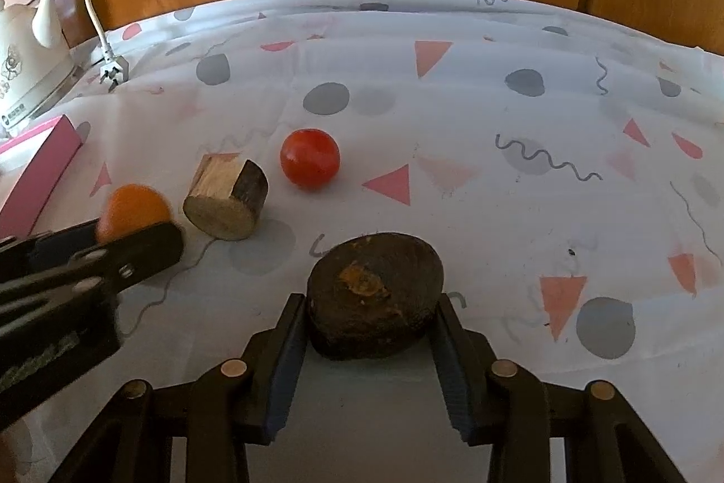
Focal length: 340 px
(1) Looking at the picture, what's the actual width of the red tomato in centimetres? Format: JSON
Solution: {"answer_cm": 2.9}
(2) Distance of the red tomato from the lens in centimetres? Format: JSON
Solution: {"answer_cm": 15.8}
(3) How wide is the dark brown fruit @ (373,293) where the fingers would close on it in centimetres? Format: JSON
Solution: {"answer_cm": 4.3}
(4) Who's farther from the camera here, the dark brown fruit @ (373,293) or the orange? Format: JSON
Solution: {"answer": "orange"}
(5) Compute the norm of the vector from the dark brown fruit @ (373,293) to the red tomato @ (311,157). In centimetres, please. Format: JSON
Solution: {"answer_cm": 7.9}
